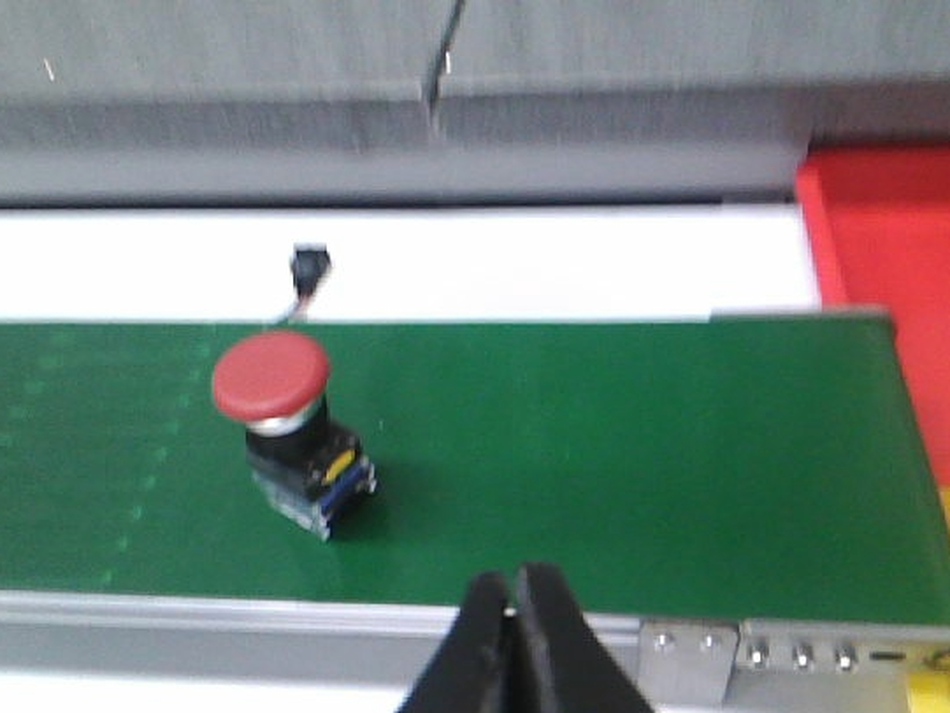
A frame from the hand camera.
Taken left-right from the claw, the red button is located 8.3 cm to the left.
Relative to the jaws, the side-to-side position of the green conveyor belt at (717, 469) is 7.7 cm to the right.
The along-axis distance from the fingertips to the green conveyor belt works out to 20.7 cm.
The gripper's remaining advance to be level with the red button is 17.8 cm.
